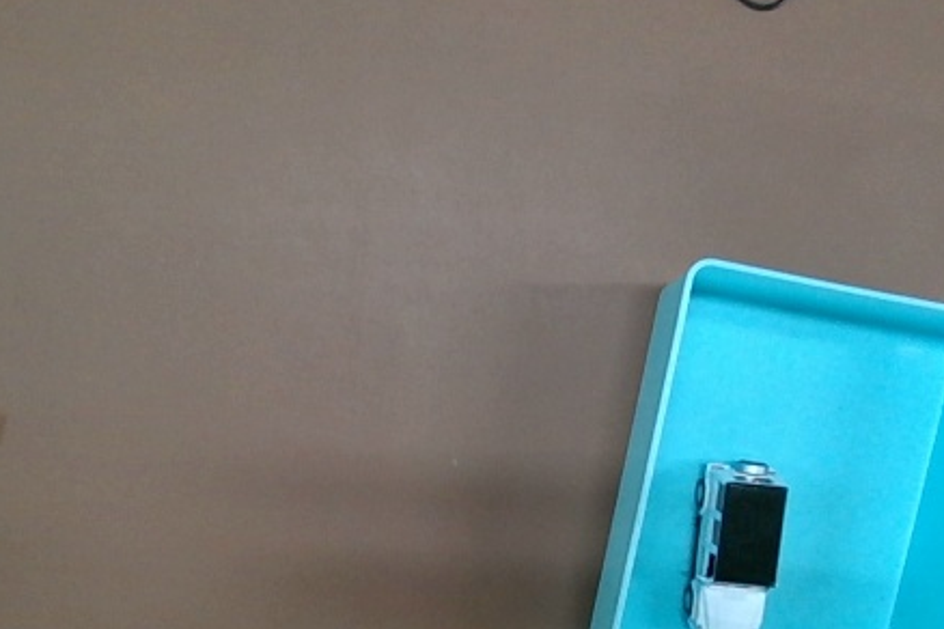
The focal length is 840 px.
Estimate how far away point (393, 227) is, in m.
0.598
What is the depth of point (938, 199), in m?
0.585
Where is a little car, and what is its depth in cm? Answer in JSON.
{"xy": [742, 496], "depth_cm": 55.1}
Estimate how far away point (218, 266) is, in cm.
60.4
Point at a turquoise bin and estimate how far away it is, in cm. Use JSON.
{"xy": [899, 412], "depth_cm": 59.1}
